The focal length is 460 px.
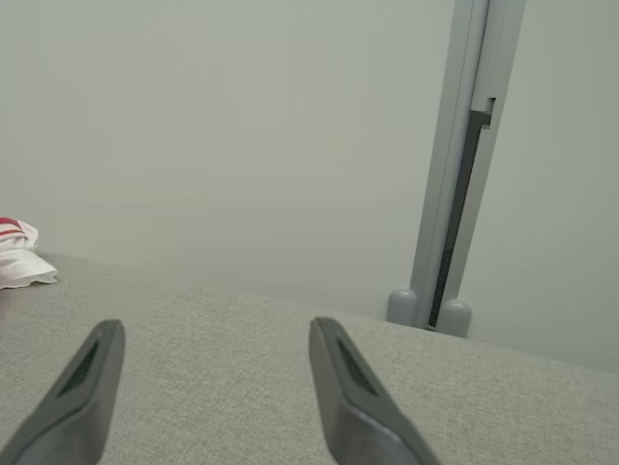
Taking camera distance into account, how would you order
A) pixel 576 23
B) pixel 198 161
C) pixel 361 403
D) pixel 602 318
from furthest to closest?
pixel 198 161 → pixel 602 318 → pixel 576 23 → pixel 361 403

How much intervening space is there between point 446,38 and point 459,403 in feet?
1.454

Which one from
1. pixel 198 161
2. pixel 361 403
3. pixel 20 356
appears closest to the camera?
pixel 361 403

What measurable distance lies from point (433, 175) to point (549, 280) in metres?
0.197

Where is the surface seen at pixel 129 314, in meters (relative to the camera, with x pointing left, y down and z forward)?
(0.149, 0.069, 0.367)

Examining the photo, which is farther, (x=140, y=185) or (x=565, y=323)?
(x=140, y=185)

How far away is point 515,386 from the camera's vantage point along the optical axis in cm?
33.2

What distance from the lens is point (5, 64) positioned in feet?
2.662

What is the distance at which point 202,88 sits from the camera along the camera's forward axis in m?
0.707

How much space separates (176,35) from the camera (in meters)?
0.687

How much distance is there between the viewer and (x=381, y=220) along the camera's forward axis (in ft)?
2.302

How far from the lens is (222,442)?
24.2 centimetres

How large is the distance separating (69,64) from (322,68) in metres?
0.462

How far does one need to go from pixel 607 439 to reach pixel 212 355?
23.5 centimetres

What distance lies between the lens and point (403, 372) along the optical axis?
32.8 cm

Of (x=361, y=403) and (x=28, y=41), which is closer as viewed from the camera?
(x=361, y=403)

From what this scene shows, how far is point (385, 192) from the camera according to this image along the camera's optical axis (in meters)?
0.685

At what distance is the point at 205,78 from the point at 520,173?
445mm

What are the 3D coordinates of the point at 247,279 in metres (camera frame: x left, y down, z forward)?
(0.109, 0.082, 0.812)

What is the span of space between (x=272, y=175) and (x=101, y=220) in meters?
0.397

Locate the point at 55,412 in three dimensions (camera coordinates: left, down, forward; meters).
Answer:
(0.041, 0.030, 0.068)

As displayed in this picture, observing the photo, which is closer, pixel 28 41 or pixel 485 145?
pixel 485 145

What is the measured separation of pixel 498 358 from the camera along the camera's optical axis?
371 millimetres
